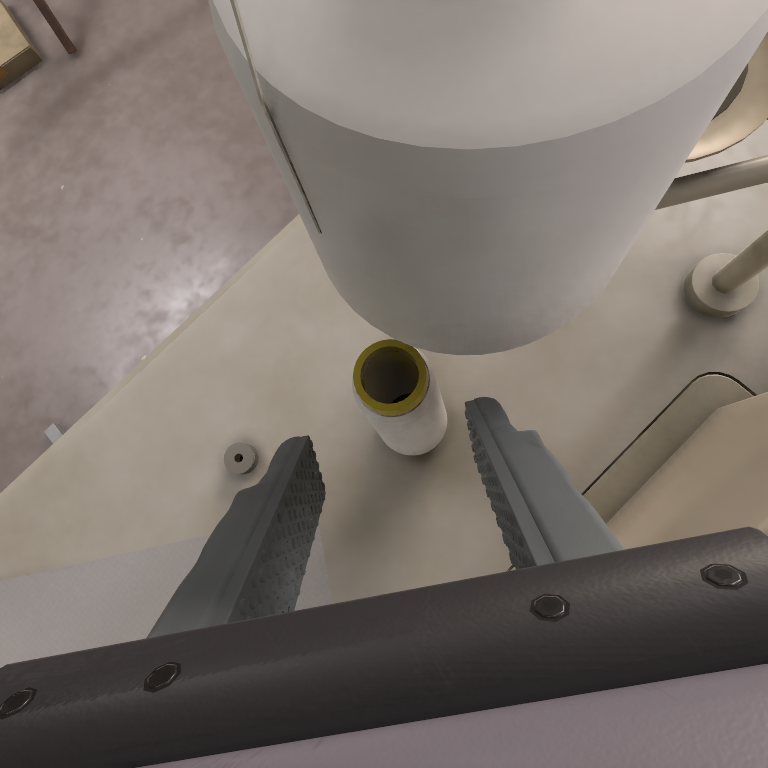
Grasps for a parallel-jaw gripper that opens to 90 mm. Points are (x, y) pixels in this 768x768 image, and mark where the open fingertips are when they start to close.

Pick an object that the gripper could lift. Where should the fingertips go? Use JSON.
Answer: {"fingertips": [[235, 490], [250, 428]]}

